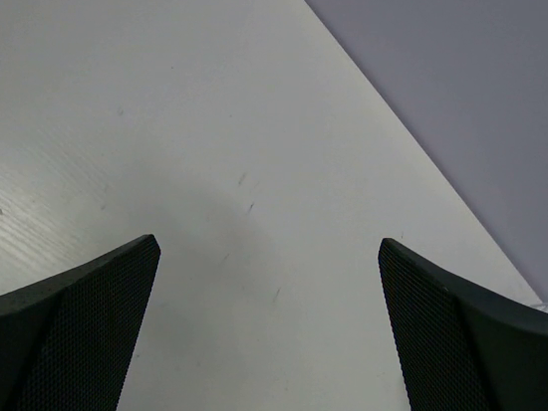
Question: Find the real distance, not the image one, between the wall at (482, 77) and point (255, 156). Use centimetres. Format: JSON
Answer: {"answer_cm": 29.1}

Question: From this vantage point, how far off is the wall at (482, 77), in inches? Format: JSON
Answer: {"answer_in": 17.7}

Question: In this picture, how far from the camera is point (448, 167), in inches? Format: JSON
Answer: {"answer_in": 22.7}

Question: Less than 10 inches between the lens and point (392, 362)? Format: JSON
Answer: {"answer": false}

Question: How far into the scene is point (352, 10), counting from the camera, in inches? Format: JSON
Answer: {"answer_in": 18.3}

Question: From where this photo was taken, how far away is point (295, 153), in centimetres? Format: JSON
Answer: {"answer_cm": 42.2}

